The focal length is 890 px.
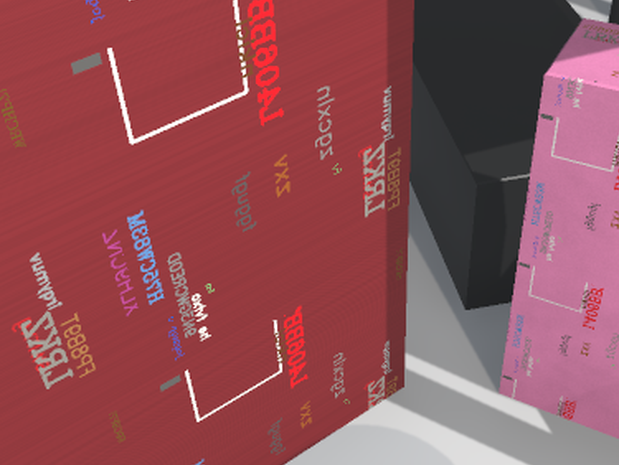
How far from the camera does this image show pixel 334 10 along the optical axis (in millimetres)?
273

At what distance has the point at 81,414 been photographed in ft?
0.976

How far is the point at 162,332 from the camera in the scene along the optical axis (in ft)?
0.986

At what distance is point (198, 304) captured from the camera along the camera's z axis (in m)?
0.304

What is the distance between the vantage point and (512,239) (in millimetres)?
431

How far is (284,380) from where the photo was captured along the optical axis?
0.360 meters

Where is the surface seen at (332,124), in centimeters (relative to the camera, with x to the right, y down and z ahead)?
(0.8, -3.6, 29.9)

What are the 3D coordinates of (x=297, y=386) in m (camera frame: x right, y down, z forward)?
(-0.005, 0.064, 0.368)

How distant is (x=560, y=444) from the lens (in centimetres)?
39.5

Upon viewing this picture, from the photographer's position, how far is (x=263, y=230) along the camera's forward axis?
1.000ft

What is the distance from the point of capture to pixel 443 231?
0.479 m

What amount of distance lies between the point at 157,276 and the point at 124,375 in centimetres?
4.0

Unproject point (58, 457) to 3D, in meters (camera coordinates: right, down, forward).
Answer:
(-0.086, 0.078, 0.301)
